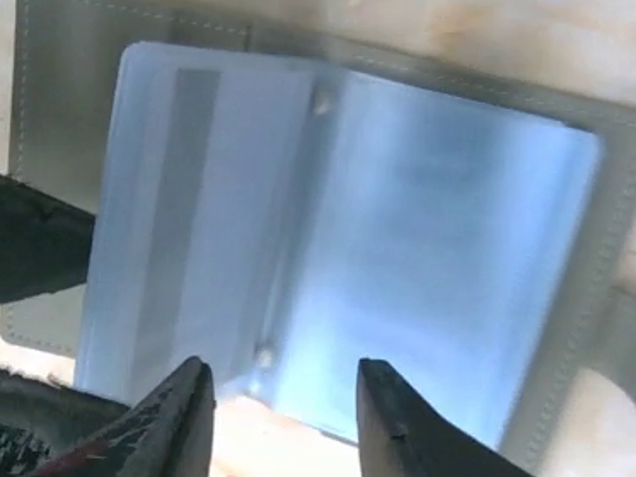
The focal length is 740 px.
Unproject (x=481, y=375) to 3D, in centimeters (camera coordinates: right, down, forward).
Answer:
(4.3, 3.6, 19.2)

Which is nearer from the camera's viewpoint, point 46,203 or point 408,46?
point 46,203

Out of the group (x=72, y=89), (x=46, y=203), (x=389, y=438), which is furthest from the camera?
(x=72, y=89)

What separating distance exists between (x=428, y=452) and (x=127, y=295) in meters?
0.08

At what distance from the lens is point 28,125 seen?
22.1 cm

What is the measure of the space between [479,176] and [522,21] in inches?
1.43

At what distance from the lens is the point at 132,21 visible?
0.664ft

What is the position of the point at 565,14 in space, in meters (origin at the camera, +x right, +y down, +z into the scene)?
(0.056, -0.050, 0.169)

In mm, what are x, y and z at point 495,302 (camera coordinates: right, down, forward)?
(44, 16, 185)

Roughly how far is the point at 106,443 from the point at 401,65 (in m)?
0.12

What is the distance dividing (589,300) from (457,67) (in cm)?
6.5

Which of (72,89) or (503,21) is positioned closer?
(503,21)

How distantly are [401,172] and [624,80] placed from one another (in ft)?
0.18

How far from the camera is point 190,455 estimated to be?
4.47 inches

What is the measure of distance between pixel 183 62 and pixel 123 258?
40 mm

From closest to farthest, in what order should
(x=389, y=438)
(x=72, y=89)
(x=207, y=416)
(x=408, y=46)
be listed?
(x=389, y=438), (x=207, y=416), (x=408, y=46), (x=72, y=89)

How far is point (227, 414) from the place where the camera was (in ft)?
0.73

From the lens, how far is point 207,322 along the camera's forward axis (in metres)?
0.18

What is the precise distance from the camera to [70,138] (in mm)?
218

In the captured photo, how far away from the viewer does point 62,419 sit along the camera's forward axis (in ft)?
0.35

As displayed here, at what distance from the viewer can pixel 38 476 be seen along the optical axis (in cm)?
8.5

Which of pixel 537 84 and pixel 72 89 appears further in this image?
pixel 72 89

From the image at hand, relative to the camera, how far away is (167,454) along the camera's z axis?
0.318ft
